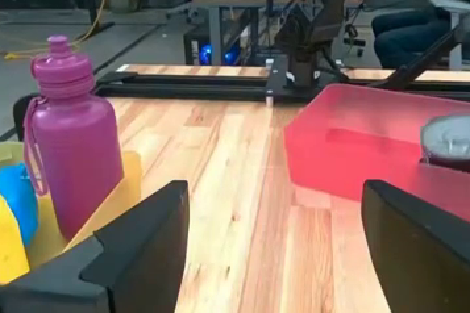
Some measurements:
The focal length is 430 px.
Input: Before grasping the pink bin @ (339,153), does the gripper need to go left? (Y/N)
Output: N.
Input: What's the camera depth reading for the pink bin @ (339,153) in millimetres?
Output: Approx. 463 millimetres.
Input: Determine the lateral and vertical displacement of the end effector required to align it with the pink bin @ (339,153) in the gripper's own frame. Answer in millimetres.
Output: Right 92 millimetres / down 131 millimetres.
